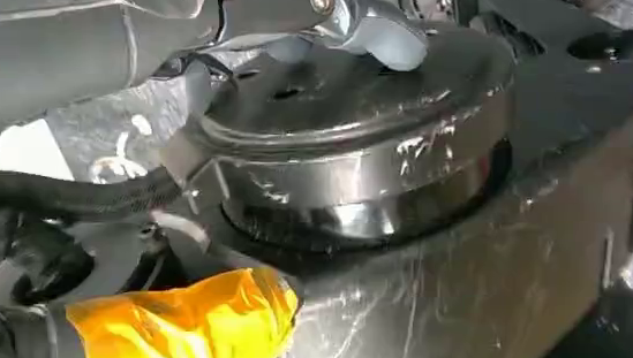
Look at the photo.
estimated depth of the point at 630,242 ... 22 cm
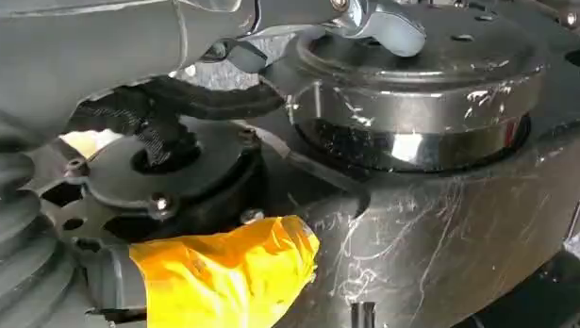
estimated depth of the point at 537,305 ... 28 cm
